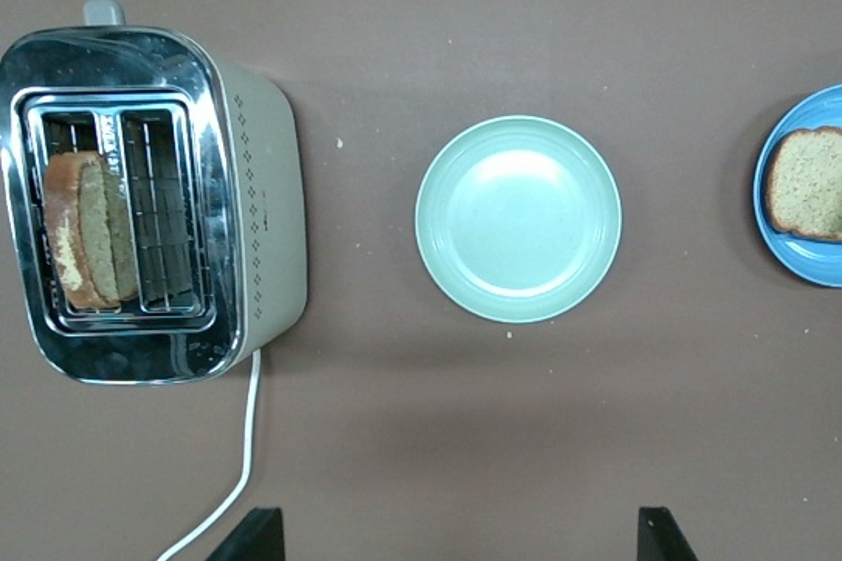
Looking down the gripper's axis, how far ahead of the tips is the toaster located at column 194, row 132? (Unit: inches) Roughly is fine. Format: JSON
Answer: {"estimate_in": 10}
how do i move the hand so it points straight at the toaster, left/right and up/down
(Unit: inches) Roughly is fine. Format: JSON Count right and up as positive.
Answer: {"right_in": -8, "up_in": 6}
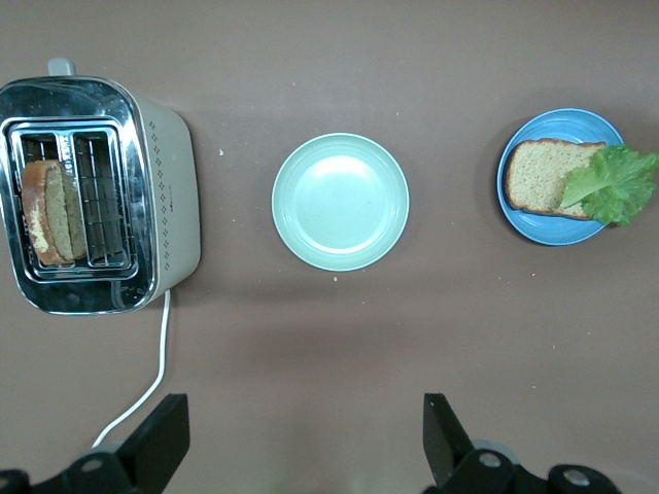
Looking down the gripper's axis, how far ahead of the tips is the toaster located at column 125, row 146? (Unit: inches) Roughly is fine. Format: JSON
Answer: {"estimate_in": 10}
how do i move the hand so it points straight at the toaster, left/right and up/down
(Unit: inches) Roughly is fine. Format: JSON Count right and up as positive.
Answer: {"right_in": -8, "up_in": 6}
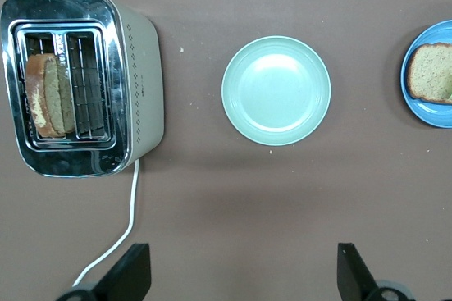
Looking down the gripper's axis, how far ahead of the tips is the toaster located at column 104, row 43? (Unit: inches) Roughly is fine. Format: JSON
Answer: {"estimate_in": 10}
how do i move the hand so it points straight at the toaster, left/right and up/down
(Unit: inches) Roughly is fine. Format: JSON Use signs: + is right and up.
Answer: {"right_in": -8, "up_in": 6}
